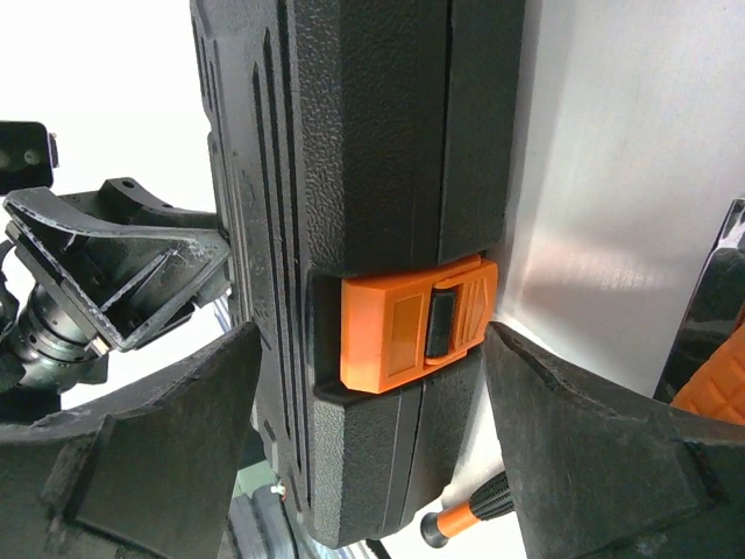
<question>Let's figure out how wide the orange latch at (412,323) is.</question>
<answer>It measures about 52 mm.</answer>
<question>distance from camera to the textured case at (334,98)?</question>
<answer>About 109 mm.</answer>
